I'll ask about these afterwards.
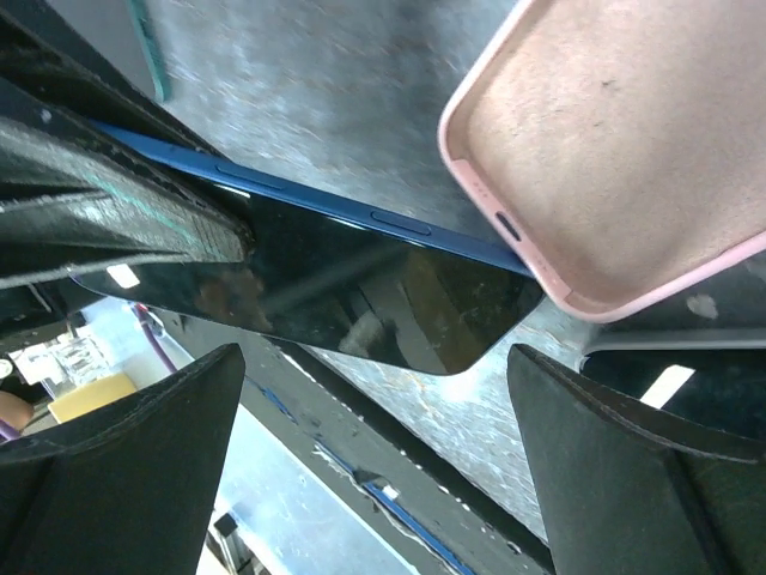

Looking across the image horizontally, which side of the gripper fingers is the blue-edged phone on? Left
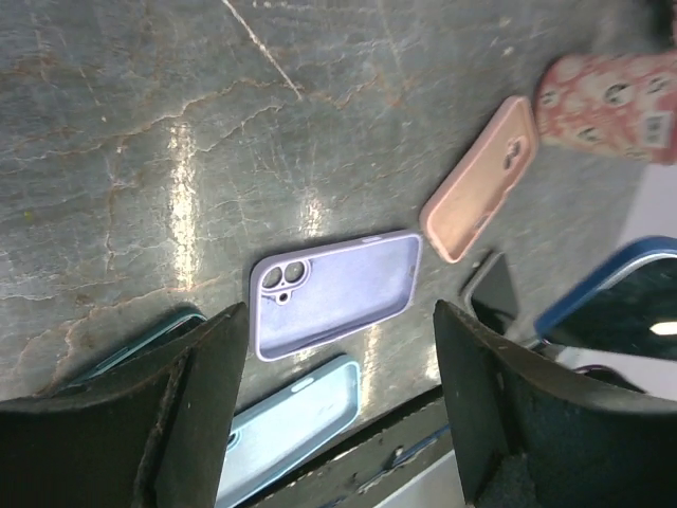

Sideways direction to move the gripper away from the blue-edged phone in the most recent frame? Left
